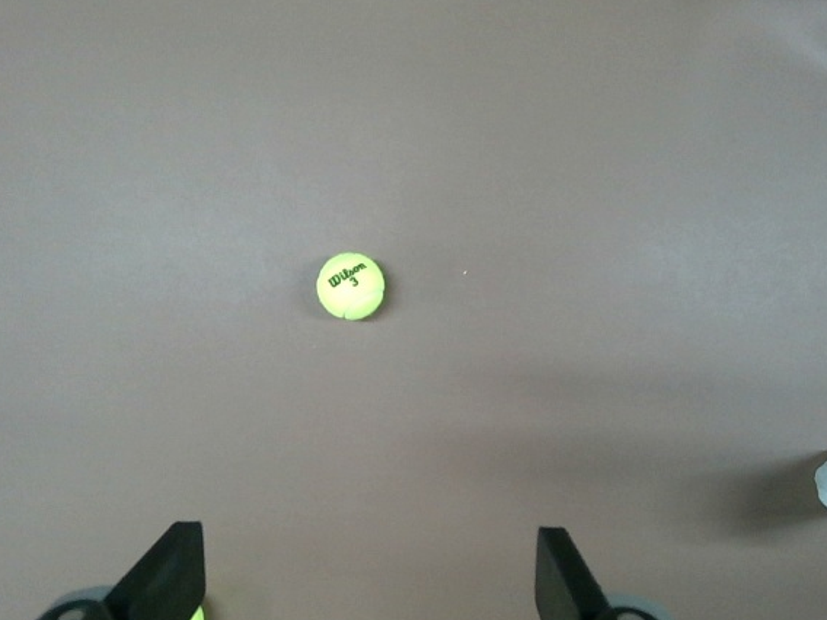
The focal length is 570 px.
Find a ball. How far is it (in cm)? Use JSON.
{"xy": [351, 284], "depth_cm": 55.4}
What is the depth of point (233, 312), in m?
0.62
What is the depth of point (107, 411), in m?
0.63
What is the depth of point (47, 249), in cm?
61.4
